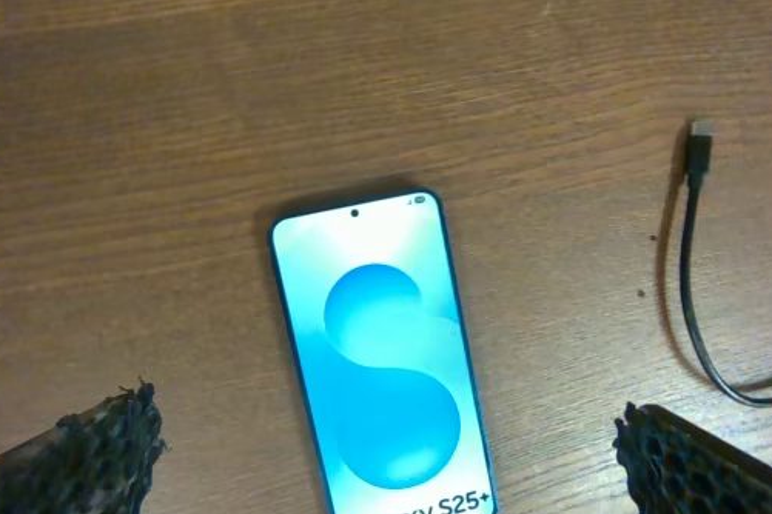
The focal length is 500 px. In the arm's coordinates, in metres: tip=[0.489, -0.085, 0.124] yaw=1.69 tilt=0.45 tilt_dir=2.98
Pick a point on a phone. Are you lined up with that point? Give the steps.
Phone: at (362, 263)
Where the gripper would land: (358, 320)
Error right in the image: about 0.001 m
Error up in the image: about 0.024 m
Image right, in the arm's axes = (cos(yaw), sin(yaw)) = (cos(1.69), sin(1.69)) = (-0.119, 0.993)
Image up, in the arm's axes = (-sin(yaw), cos(yaw)) = (-0.993, -0.119)
Move = error right * image right + error up * image up = 0.001 * (-0.119, 0.993) + 0.024 * (-0.993, -0.119) = (-0.024, -0.002) m
New position = tip + move = (0.489, -0.085) + (-0.024, -0.002) = (0.465, -0.087) m
Distance to move = sqrt((-0.024)^2 + (-0.002)^2) = 0.024 m
Lined up (within 0.02 m)? 0.024 >= 0.02, so no
